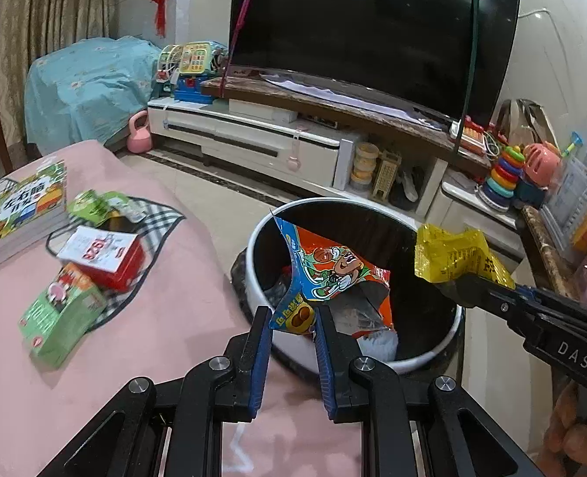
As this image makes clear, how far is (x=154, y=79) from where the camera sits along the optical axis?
1.238 metres

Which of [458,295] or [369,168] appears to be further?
[369,168]

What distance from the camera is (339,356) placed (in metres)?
0.080

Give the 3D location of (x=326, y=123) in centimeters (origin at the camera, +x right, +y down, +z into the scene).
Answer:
(14.1, -48.4, 105.7)

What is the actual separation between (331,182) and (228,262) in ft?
1.685

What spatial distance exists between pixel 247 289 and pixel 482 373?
725 mm

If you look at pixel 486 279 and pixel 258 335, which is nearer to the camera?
pixel 258 335

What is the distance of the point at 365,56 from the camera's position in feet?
2.859

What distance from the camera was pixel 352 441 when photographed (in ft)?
0.474

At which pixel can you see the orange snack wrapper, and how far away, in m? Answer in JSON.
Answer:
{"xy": [334, 282], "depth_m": 0.128}

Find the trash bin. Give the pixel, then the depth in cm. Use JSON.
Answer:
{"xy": [260, 238], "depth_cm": 24.1}

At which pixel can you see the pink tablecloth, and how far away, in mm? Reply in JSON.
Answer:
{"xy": [151, 352], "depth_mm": 174}

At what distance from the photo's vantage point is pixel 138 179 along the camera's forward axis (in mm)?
355

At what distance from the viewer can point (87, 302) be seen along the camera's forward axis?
0.174 metres

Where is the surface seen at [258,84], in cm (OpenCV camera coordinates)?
(-15.3, -69.1, 105.9)

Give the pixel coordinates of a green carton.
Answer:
[61, 317]

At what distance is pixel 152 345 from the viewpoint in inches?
7.02

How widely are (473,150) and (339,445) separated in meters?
0.986

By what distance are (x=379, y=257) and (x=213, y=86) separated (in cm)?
111.8

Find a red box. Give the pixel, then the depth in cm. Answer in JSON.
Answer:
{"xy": [105, 256], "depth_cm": 20.1}

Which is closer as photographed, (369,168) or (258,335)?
(258,335)

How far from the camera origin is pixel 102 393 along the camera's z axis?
13.9 cm

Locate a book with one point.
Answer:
[24, 208]
